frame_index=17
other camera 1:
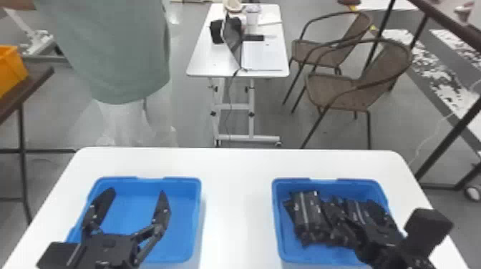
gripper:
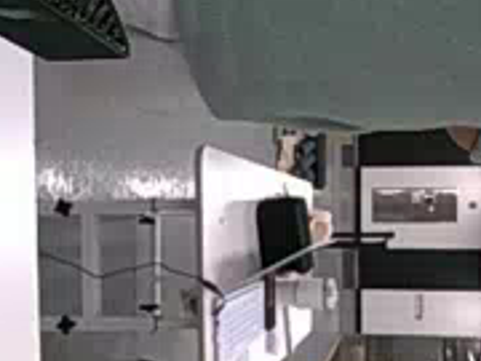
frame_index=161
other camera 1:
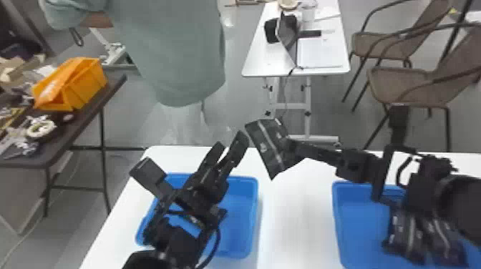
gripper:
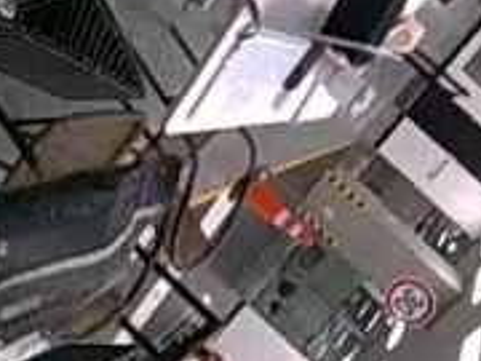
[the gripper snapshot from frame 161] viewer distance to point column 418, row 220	949 cm.
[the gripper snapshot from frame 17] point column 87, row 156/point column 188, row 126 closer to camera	Point column 87, row 156.
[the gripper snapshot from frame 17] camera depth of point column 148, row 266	248 cm.
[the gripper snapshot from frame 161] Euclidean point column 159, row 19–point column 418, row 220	801 cm.
